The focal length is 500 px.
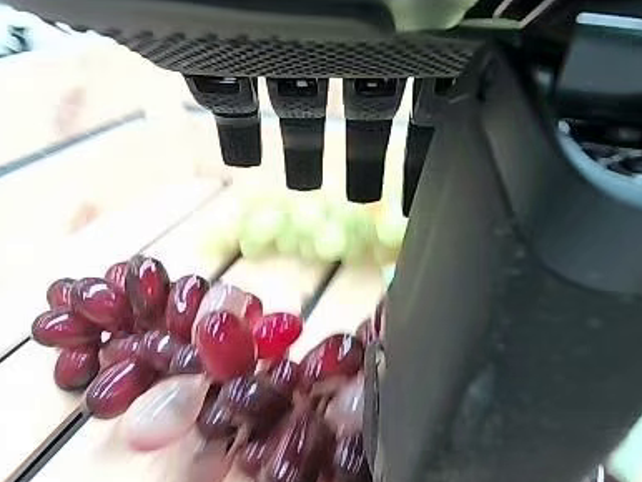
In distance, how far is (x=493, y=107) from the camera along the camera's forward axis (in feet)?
0.20

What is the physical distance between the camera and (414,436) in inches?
3.06

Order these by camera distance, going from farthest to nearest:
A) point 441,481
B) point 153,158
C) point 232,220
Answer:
point 153,158 > point 232,220 > point 441,481

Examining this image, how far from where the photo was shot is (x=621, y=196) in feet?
0.16

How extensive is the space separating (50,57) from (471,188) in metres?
0.37

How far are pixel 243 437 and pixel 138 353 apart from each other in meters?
0.06

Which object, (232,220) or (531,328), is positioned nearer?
(531,328)

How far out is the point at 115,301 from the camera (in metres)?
0.24

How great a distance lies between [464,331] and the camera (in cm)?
6.4

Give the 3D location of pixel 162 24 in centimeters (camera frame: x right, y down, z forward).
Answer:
(-2.0, -2.7, 6.3)

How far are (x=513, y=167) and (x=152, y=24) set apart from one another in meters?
0.05

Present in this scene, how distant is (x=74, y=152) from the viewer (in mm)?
369

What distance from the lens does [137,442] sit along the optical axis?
0.20 metres

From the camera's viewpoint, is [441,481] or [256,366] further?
[256,366]

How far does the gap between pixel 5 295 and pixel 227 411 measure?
18.5 cm

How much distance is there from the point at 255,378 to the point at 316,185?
8.8 centimetres

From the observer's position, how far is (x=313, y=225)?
1.026 ft

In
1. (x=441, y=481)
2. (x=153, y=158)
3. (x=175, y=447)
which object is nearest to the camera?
(x=441, y=481)

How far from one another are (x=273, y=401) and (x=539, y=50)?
168 millimetres

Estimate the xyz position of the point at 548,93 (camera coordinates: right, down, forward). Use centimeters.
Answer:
(2.5, -1.7, 5.6)

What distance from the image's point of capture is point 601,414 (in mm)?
63

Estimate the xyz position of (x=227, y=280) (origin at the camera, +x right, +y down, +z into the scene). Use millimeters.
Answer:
(-57, 23, 311)

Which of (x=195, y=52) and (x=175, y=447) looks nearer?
(x=195, y=52)
